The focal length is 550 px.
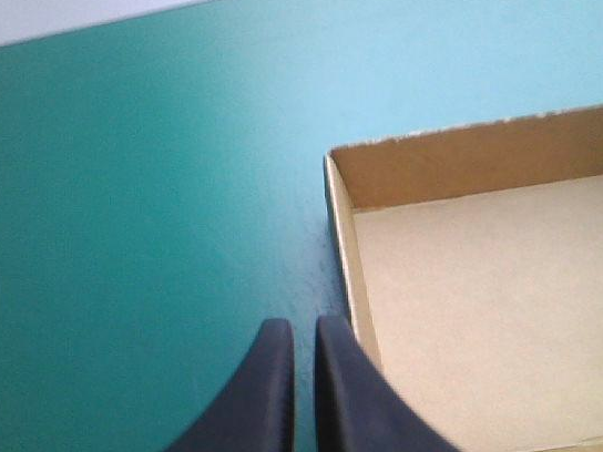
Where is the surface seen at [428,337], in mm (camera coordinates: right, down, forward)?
(89, 78, 387)

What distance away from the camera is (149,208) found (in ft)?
1.423

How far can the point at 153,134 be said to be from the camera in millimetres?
451

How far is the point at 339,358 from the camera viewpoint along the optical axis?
3.80 inches

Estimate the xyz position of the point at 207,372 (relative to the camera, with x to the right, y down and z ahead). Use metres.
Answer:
(-0.067, 0.105, 0.394)

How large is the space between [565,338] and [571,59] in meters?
0.218

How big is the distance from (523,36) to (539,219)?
155mm

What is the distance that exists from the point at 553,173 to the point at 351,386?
0.356m

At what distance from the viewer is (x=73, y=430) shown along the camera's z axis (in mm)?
393

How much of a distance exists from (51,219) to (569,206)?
1.296 ft

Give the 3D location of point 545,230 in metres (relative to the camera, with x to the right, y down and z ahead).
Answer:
(0.176, 0.003, 0.399)

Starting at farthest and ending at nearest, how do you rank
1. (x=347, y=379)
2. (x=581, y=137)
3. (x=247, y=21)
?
(x=247, y=21) → (x=581, y=137) → (x=347, y=379)

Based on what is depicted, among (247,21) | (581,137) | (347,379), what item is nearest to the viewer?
(347,379)

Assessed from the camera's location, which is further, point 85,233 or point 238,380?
point 85,233

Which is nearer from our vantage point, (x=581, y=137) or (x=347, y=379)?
(x=347, y=379)

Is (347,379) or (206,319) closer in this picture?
(347,379)

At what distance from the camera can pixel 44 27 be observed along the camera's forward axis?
1.618ft

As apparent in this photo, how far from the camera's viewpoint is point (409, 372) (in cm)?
38.2

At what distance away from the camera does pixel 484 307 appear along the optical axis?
389mm

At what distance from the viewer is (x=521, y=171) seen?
15.04 inches

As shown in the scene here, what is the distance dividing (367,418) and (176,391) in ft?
1.120

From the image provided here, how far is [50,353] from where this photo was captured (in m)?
0.409

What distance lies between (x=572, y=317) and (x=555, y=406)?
0.060m
